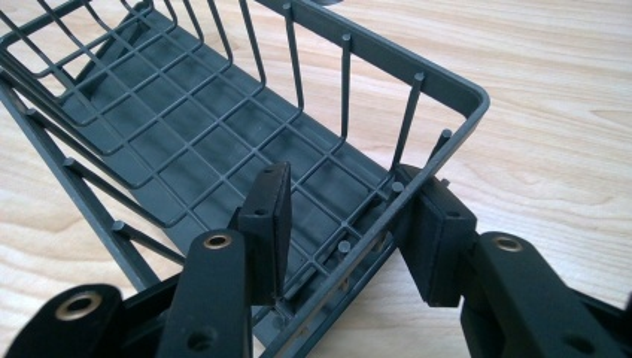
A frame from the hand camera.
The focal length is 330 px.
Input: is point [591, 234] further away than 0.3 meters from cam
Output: nope
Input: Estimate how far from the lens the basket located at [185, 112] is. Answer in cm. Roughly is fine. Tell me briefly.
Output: Along the camera's viewing axis, the basket located at [185, 112] is 21 centimeters out.
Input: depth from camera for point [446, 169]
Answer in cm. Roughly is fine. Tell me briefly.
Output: In this image, the depth of point [446, 169] is roughly 19 centimeters.
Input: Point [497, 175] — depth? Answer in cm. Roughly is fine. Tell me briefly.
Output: In this image, the depth of point [497, 175] is roughly 19 centimeters.
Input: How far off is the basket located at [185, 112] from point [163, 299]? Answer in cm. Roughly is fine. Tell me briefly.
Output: Between point [163, 299] and the basket located at [185, 112], the distance is 17 centimeters.
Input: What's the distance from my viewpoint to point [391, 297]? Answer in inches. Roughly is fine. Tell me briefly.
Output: Point [391, 297] sits 6 inches from the camera.
